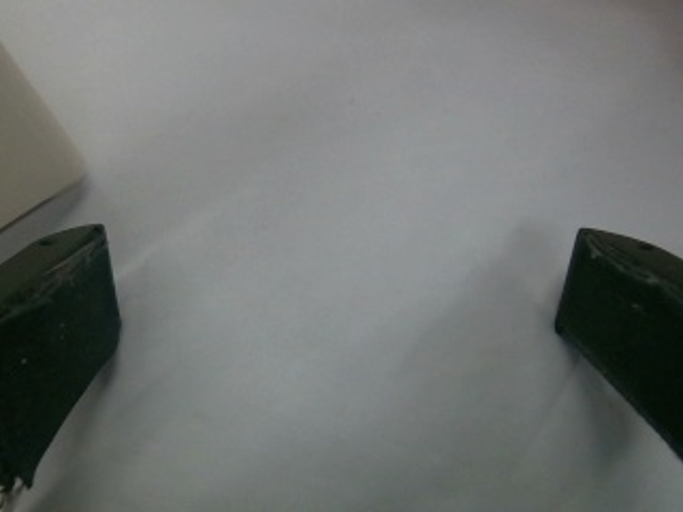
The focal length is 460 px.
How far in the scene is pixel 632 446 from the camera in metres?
0.095

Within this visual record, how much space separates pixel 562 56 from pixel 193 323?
0.126 metres

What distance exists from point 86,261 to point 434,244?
0.237ft

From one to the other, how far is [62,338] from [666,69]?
167mm

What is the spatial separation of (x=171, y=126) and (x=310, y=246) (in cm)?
4.8

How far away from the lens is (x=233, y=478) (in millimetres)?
85

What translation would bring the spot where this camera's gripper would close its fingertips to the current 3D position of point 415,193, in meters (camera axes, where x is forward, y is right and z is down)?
(0.001, 0.016, -0.017)

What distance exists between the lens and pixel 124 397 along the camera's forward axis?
88 millimetres

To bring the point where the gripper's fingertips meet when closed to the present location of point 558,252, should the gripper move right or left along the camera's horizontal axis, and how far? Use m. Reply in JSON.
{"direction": "right", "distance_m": 0.048}

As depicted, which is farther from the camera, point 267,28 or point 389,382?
point 267,28

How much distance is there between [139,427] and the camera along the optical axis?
0.086 metres

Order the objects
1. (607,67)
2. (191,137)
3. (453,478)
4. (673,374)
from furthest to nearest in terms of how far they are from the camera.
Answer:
(607,67)
(191,137)
(453,478)
(673,374)

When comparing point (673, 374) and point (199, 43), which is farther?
point (199, 43)

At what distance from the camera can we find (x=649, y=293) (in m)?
0.071

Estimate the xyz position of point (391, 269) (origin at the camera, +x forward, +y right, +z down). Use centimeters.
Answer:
(10.5, 1.1, 0.3)

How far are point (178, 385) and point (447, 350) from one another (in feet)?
0.182

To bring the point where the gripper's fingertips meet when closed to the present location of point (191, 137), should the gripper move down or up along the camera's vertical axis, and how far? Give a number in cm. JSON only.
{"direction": "up", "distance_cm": 3.2}

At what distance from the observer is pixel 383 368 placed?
96 millimetres

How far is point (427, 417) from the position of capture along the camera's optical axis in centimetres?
9.3

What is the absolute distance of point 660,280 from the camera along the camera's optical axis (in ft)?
0.231

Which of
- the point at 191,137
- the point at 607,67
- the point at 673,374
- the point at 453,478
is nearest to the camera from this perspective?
the point at 673,374

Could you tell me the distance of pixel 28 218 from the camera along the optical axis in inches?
3.94

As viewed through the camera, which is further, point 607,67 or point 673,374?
point 607,67

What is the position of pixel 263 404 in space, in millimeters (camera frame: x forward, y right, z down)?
(90, -16, 29)

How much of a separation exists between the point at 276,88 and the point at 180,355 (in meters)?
0.073

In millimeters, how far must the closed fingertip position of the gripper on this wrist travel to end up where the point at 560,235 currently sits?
50

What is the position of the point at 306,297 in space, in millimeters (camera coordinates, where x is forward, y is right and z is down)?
(100, -8, 9)
